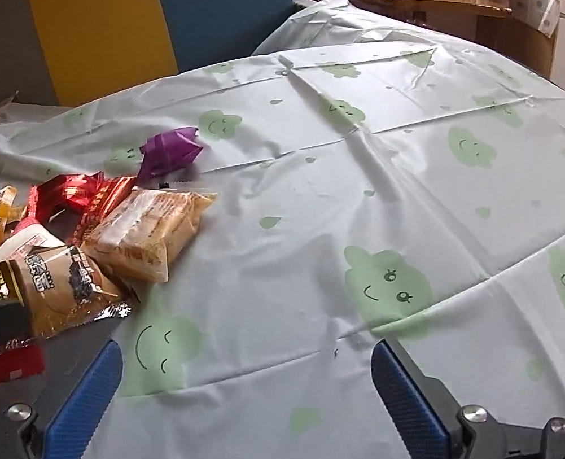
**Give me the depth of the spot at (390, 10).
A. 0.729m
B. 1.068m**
A. 0.729m

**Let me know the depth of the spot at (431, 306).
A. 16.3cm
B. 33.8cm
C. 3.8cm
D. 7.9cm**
A. 16.3cm

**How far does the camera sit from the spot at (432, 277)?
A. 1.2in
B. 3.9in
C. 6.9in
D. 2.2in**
C. 6.9in

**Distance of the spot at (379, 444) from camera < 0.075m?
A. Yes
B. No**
B. No

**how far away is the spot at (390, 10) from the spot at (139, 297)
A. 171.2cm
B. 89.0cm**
B. 89.0cm

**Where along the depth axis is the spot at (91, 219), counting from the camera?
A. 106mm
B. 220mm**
B. 220mm

